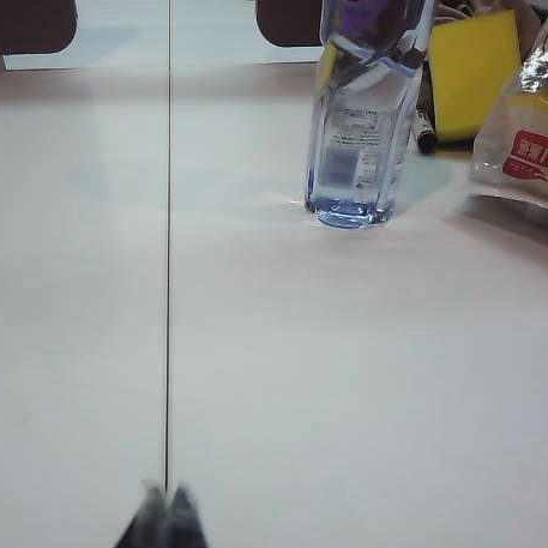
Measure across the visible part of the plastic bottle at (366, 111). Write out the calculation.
Physical span ≈ 6.0 cm
Opposite edges: (313, 107), (413, 116)
Span in pixels = √((413 - 313)² + (116 - 107)²) = 100 px
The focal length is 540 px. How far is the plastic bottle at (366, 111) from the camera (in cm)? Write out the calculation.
Distance from the camera = focal length × physical span / span in pixels = 540 × 6.0 / 100 = 32.4 cm
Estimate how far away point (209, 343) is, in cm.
28.5
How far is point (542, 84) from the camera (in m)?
0.332
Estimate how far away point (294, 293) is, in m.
0.317
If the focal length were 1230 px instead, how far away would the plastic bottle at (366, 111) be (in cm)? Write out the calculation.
Distance from the camera = focal length × physical span / span in pixels = 1230 × 6.0 / 100 = 73.8 cm
